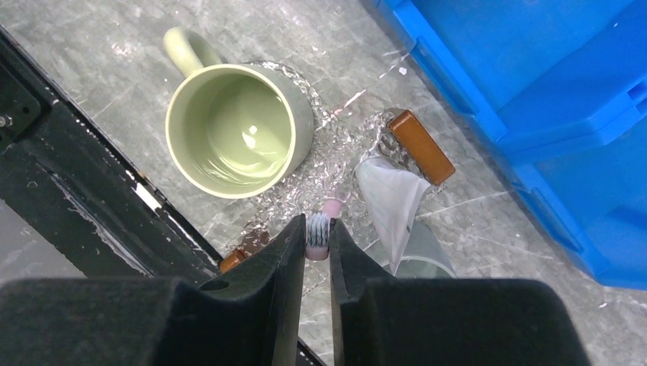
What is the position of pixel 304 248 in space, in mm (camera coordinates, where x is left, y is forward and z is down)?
(10, 138, 28)

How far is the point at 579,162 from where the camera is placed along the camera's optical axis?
314 millimetres

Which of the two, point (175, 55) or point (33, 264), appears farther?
point (33, 264)

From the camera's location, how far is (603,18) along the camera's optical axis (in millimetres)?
285

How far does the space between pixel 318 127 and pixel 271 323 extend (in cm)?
25.6

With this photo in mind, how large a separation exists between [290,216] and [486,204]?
0.20 metres

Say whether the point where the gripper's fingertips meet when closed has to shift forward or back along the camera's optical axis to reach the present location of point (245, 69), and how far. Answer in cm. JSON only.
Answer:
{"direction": "forward", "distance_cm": 6.5}

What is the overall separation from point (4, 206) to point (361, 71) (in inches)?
14.88

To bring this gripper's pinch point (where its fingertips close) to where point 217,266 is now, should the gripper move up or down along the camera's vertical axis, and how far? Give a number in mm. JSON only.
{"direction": "down", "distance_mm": 70}

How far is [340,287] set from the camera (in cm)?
7.3

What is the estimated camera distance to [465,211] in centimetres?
32.9

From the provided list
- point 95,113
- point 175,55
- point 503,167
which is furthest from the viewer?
point 95,113

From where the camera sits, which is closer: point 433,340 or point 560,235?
point 433,340

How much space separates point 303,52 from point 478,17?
157 millimetres

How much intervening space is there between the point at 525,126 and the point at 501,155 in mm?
31

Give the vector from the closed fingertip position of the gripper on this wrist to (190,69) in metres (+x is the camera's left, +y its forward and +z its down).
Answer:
(0.088, 0.074, -0.095)

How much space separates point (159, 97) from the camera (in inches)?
12.13

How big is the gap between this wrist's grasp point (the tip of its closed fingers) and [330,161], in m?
0.17

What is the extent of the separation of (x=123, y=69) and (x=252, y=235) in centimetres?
19.7

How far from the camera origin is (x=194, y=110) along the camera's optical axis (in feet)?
0.84

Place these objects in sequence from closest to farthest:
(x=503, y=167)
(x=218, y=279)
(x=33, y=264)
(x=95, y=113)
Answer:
1. (x=218, y=279)
2. (x=503, y=167)
3. (x=95, y=113)
4. (x=33, y=264)

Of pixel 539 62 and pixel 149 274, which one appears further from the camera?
pixel 149 274

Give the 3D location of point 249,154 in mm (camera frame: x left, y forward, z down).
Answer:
(75, 310, -25)

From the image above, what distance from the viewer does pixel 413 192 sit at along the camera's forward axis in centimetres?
15.4

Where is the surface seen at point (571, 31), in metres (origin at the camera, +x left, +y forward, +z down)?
(-0.213, 0.288, -0.132)

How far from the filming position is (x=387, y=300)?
0.03 metres

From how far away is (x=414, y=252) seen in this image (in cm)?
24.8
